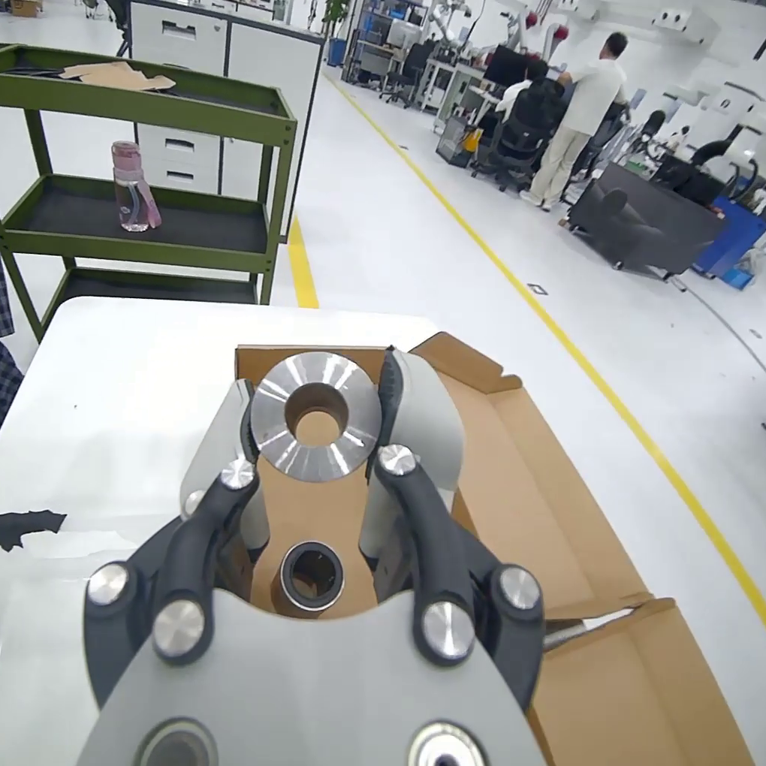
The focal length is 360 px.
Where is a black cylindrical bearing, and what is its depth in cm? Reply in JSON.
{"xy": [309, 582], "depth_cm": 30.5}
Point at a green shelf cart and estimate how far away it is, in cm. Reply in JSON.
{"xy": [66, 215], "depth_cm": 90.5}
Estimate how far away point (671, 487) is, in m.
1.284
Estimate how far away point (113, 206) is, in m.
1.000
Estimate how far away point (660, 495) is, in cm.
125.0
